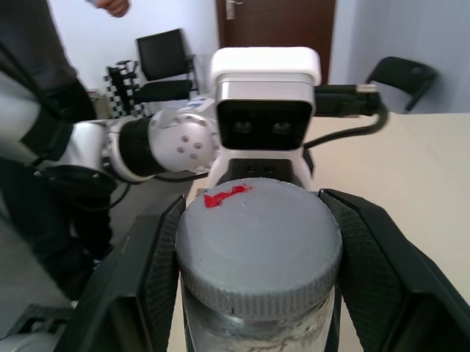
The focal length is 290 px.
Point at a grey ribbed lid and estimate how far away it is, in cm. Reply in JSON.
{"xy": [258, 253], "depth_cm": 7.4}
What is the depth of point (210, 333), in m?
0.08
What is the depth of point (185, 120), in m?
0.24
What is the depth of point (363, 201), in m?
0.08
